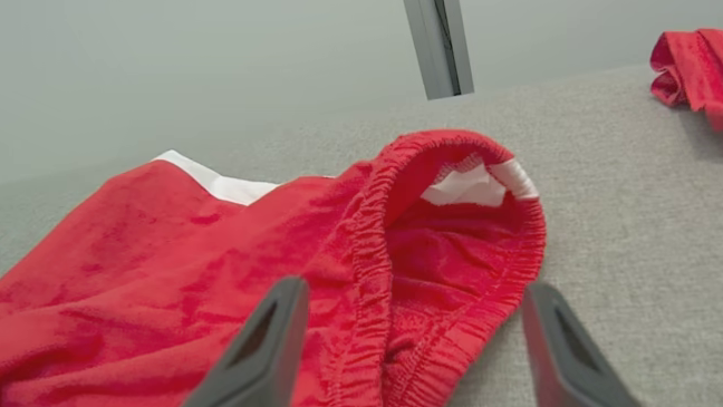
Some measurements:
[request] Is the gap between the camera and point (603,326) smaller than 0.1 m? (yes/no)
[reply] No.
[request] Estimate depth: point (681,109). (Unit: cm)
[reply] 29.2 cm.
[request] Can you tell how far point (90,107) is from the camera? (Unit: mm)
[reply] 866 mm.
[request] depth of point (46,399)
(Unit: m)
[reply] 0.198 m.
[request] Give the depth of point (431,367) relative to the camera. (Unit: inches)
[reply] 6.3 in.
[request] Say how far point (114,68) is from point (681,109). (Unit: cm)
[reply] 75.2 cm.
